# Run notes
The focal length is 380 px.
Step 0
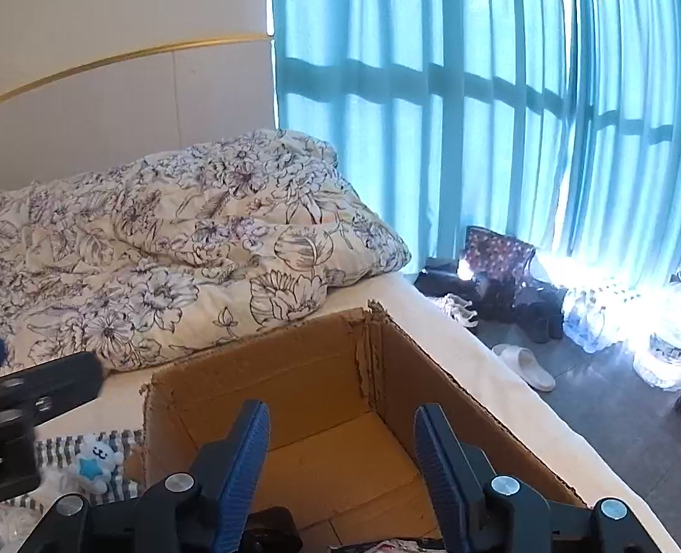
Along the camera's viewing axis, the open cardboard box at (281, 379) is 35 cm out.
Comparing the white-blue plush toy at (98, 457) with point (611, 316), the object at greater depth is point (611, 316).
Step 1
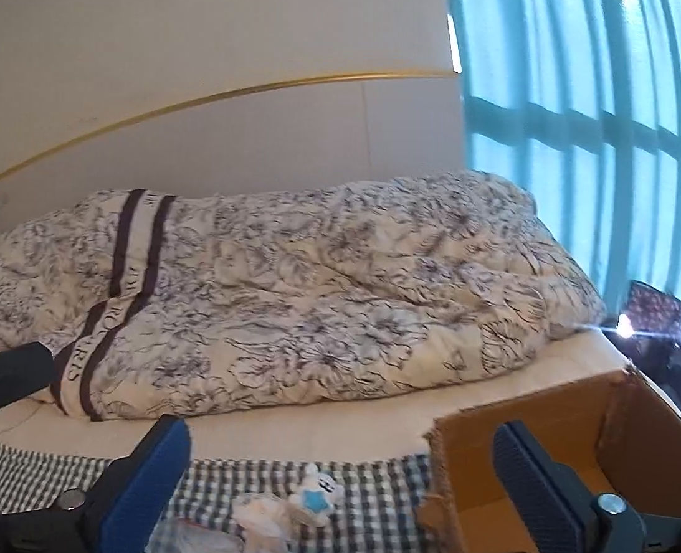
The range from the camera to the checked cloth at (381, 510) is 37 cm.
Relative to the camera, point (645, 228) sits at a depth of 141 cm.
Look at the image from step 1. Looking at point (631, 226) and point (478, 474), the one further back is point (631, 226).
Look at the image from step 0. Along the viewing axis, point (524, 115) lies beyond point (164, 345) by 113 cm.
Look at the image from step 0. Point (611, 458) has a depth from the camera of 93 cm.
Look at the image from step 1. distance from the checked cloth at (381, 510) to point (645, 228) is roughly 182 cm
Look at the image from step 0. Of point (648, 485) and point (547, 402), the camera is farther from point (547, 402).
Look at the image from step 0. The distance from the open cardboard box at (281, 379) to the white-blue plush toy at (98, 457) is 24 cm.
